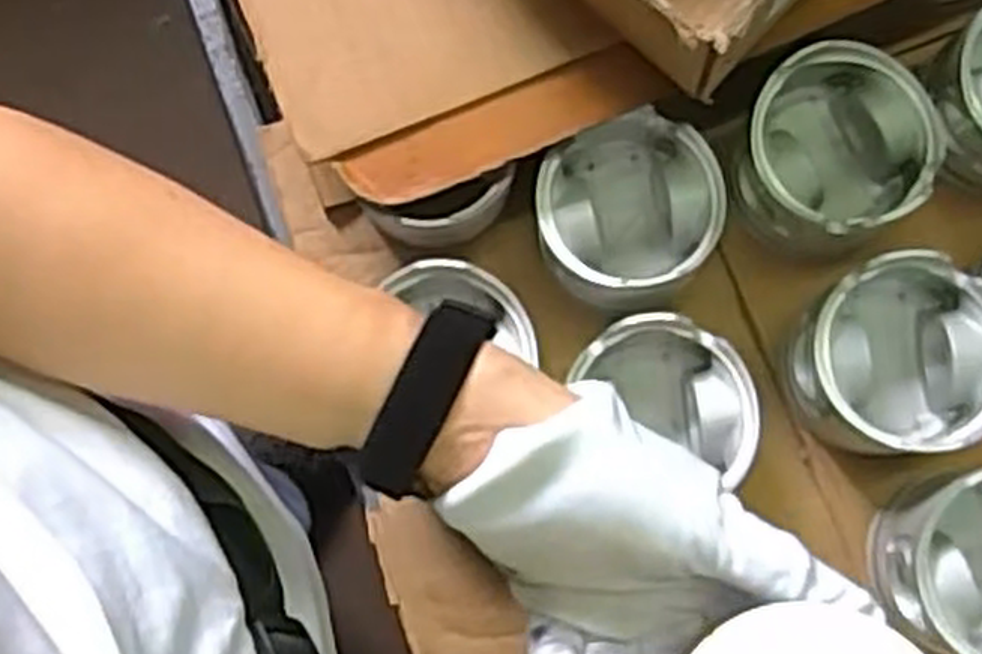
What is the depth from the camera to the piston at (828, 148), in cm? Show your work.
Opposite edges: (836, 40), (836, 257)
Actual span across the line of sight ≈ 11.2 cm
Apparent span = 257 - 40 = 217 px
Focal length ≈ 1130 px
Depth = focal length × actual span / apparent span = 1130 × 11.2 / 217 = 58.3 cm
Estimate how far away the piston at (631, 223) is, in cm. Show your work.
Opposite edges: (631, 112), (631, 312)
Actual span across the line of sight ≈ 10.3 cm
Apparent span = 312 - 112 = 200 px
Depth = focal length × actual span / apparent span = 1130 × 10.3 / 200 = 58.2 cm
